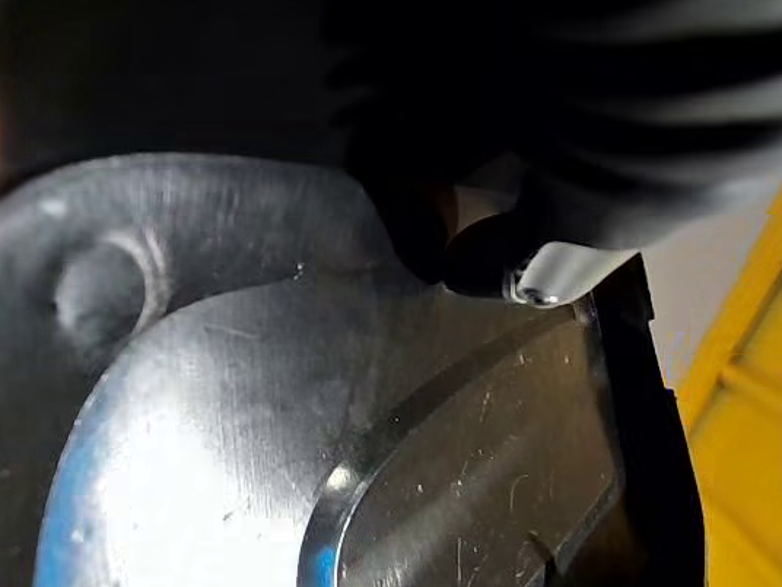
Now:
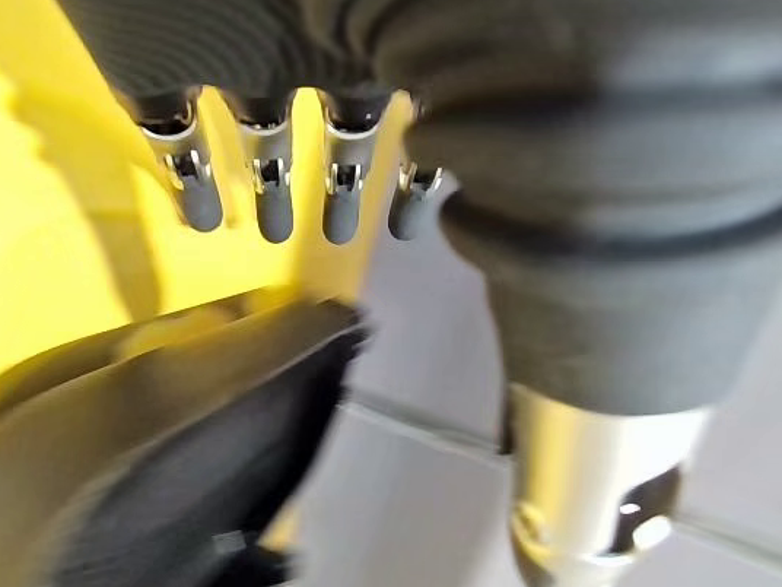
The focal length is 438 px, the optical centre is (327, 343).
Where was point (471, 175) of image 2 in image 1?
on the gripper
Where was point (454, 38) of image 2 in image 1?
on the gripper
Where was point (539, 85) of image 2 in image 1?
on the gripper
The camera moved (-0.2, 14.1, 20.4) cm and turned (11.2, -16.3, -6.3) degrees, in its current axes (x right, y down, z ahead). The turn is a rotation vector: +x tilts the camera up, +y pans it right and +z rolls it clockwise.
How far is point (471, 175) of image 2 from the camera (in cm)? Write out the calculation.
Match in image 1: it moves with the camera, so can't triangulate
Estimated depth ≈ 6.2 cm
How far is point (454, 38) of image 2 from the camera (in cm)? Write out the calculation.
Match in image 1: it moves with the camera, so can't triangulate
Estimated depth ≈ 5.3 cm
